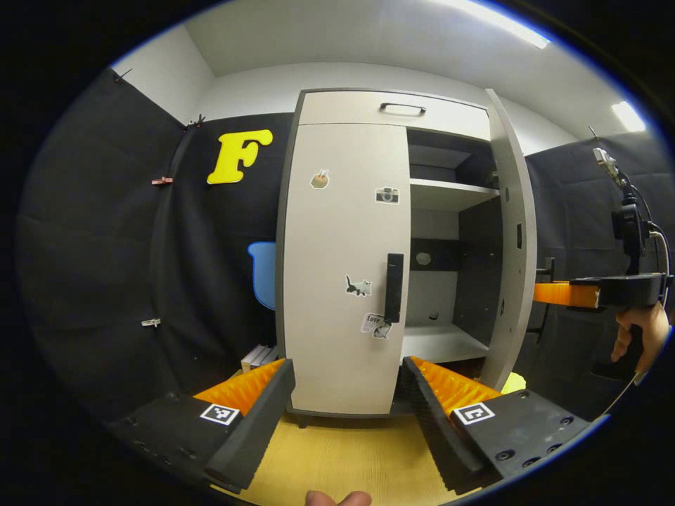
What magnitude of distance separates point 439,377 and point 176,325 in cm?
111.8

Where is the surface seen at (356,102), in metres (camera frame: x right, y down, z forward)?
(0.043, -0.442, 0.457)

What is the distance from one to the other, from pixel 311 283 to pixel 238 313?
1.976 ft

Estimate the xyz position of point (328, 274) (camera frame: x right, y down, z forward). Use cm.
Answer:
(-1.9, 4.9, 45.0)

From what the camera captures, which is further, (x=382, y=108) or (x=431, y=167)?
(x=431, y=167)

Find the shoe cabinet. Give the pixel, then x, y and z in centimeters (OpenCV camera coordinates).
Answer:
(391, 112), at (13.2, -39.8, 44.8)

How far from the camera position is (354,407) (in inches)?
17.77

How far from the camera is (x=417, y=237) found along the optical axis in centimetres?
73.1

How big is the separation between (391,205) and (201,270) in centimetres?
82.4

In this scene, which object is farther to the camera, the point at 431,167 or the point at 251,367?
the point at 431,167

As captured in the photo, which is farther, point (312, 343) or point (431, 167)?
point (431, 167)

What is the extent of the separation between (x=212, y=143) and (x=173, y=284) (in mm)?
782

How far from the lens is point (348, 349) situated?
0.449m

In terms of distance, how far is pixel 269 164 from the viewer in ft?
2.864

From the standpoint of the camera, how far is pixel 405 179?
43.9 centimetres

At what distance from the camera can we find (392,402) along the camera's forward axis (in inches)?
19.56

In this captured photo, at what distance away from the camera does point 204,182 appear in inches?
33.68

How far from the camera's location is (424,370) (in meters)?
0.122
